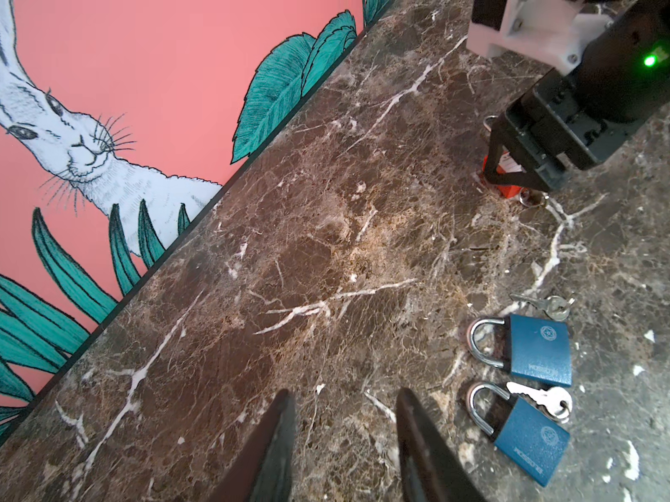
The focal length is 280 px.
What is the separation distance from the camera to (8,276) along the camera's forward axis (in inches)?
11.44

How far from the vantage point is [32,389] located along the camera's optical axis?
1.153ft

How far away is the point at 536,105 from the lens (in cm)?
18.8

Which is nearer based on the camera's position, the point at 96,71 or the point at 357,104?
the point at 96,71

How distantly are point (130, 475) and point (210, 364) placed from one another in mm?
105

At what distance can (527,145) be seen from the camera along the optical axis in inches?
8.05

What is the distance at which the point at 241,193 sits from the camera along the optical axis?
38.7 cm

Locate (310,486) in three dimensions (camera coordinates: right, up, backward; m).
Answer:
(-0.019, -0.172, -0.227)

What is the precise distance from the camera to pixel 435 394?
0.232 meters

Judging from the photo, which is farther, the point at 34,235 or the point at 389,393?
the point at 34,235

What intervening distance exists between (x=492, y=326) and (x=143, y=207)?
16.26 inches

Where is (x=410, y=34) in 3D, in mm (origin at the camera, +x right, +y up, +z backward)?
(124, 334, -451)

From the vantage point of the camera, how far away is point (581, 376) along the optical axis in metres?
0.212

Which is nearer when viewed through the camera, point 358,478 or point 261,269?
point 358,478

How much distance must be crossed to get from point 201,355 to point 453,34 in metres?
0.540

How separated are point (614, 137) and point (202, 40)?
41.6 centimetres

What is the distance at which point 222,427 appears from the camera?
263mm
